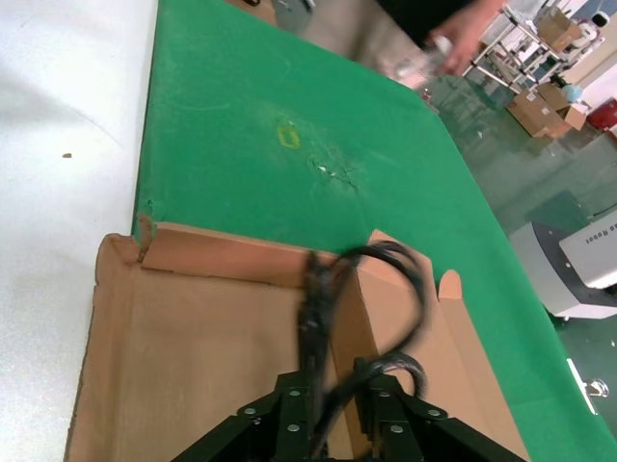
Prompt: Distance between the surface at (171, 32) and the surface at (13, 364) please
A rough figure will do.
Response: 44 centimeters.

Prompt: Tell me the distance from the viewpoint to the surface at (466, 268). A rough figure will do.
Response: 55 centimeters.

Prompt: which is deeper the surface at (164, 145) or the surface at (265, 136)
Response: The surface at (265, 136).

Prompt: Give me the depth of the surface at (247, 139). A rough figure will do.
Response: 46 centimeters.

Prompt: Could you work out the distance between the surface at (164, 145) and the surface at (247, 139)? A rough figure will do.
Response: 11 centimeters.

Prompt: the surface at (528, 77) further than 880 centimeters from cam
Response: No.

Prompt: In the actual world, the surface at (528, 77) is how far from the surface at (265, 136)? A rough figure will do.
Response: 527 centimeters.

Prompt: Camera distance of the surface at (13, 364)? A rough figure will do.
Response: 23 centimeters.

